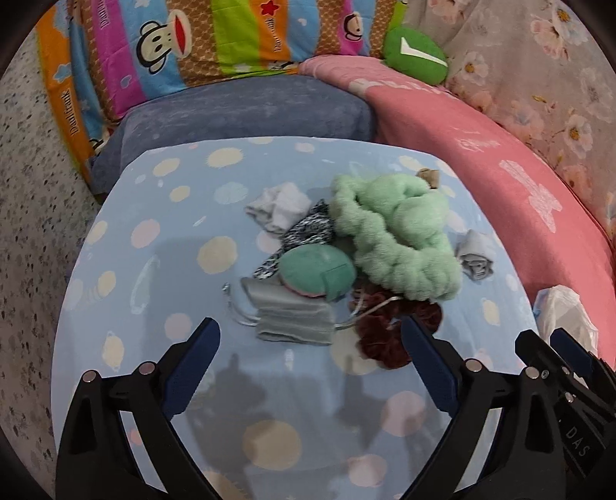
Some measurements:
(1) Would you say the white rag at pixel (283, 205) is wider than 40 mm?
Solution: Yes
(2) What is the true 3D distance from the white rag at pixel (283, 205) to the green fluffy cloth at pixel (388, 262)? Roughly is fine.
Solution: 122 mm
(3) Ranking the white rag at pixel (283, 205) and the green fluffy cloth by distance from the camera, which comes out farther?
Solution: The white rag
